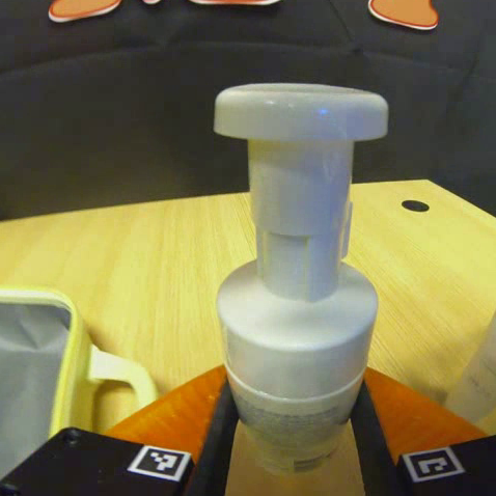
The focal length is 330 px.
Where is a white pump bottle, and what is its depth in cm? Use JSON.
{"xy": [299, 302], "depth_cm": 8.9}
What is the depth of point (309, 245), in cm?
8.0
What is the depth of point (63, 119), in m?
0.458
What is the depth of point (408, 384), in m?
0.248
